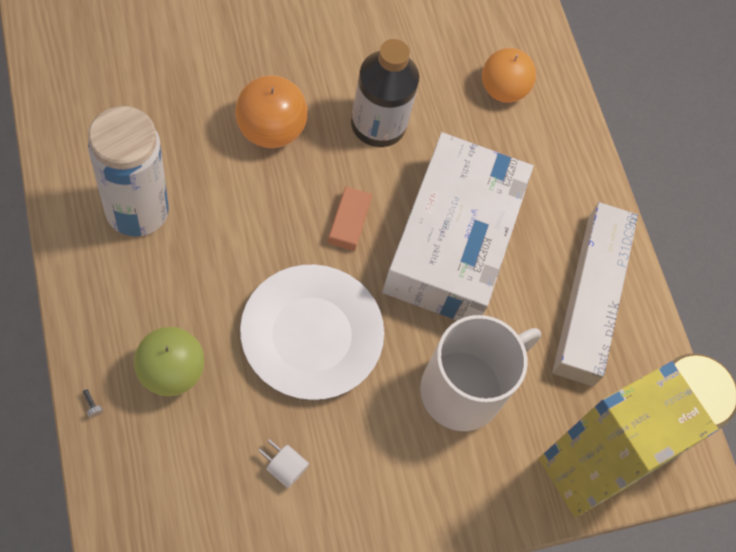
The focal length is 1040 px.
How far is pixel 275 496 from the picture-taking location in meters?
0.975

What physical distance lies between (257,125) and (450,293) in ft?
0.872

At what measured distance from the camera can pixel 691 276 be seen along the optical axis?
2176 mm

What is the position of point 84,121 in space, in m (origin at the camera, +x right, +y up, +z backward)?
(-0.304, 0.165, -1.111)

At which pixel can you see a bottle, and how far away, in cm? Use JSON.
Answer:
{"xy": [384, 95], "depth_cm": 105.2}

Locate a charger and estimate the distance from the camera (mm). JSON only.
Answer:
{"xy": [285, 464], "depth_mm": 966}

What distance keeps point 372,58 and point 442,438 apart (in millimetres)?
388

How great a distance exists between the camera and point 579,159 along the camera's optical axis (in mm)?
1162

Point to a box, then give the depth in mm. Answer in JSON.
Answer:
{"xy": [458, 229], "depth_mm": 1042}

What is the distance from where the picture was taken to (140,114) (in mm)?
946

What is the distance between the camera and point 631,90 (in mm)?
2350

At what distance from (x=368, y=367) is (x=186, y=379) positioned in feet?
0.584

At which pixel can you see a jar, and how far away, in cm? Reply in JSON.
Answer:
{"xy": [128, 170], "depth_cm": 94.2}

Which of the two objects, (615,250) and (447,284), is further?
(615,250)

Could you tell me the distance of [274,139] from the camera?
1080mm

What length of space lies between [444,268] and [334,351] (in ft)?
0.450

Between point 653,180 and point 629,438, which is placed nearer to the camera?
point 629,438

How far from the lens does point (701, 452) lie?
103.9 cm

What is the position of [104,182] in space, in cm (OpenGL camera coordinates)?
(-24.5, 8.7, -96.5)

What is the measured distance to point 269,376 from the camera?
39.61 inches

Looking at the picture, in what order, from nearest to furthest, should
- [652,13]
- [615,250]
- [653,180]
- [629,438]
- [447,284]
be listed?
1. [629,438]
2. [447,284]
3. [615,250]
4. [653,180]
5. [652,13]
